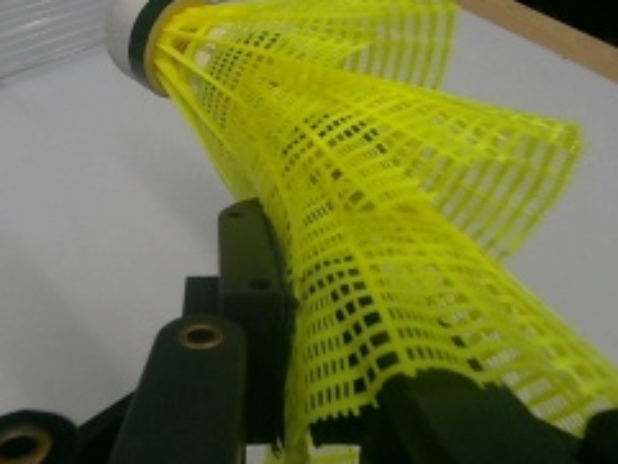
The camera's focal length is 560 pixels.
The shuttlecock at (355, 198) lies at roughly 9.5cm from the camera.
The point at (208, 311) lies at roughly 8.2cm from the camera.
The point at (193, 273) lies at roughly 22.1cm from the camera.
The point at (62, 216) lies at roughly 22.6cm from the camera.
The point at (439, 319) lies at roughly 7.7cm from the camera.
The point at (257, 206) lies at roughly 10.7cm from the camera.
